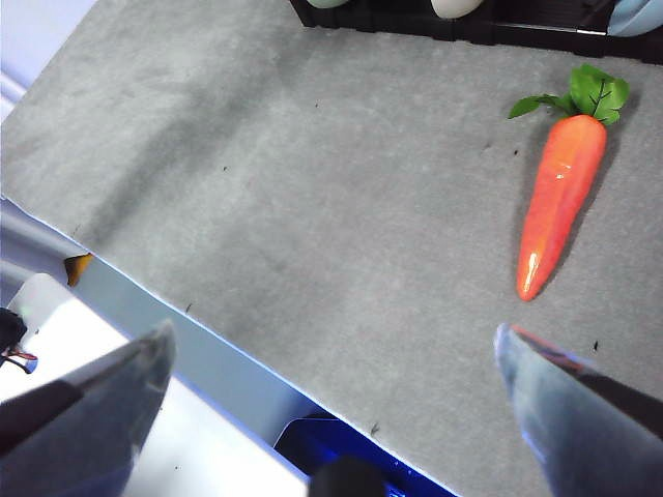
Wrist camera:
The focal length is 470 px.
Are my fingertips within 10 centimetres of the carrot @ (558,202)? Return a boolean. false
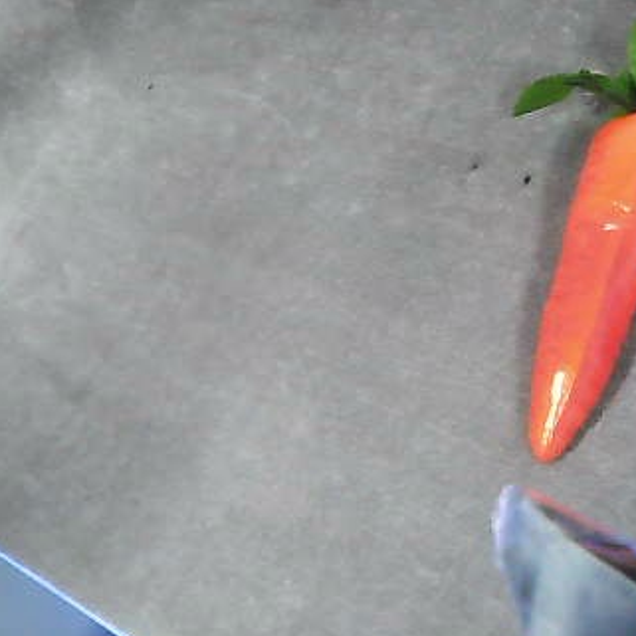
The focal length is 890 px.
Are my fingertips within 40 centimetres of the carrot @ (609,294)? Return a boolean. true
